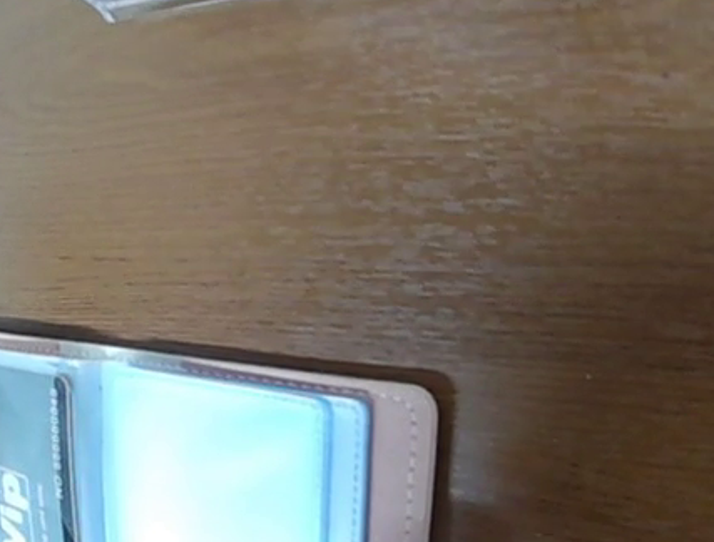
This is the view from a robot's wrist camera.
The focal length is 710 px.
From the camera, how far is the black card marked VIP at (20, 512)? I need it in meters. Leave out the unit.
0.171
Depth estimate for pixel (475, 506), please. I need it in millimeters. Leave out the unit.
124
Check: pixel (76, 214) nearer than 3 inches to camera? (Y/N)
N
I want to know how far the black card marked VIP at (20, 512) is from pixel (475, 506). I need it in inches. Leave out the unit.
5.0
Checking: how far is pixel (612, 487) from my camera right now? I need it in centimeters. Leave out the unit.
11.3
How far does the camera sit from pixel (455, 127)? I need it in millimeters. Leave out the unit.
127
